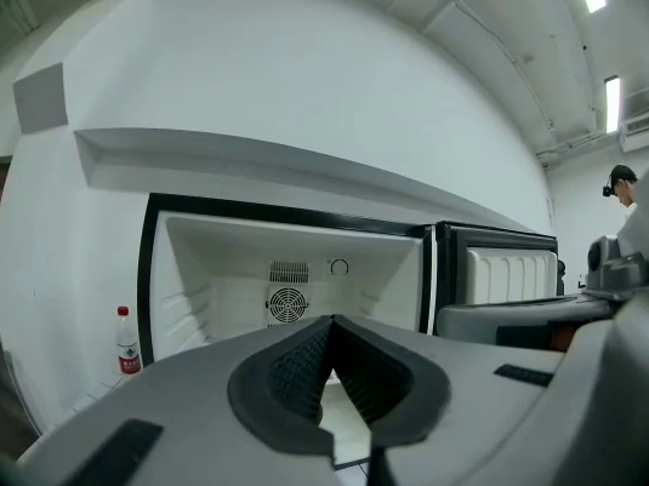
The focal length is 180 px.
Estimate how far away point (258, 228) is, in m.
0.213
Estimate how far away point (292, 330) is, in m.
0.088
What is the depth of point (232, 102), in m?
0.420
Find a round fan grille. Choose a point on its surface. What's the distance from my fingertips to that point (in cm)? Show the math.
Where the fingertips would meet: pixel (339, 313), depth ≈ 11.0 cm
Round fan grille: pixel (288, 304), depth ≈ 38.9 cm
Ahead = object depth - fingertip depth = 38.9 - 11.0 = 27.9 cm
Right of the fingertips ≈ -9.5 cm
Down from the fingertips ≈ 11.6 cm
Total distance = √(ahead² + right² + down²) = √(27.9² + (-9.5)² + 11.6²) = 31.7 cm
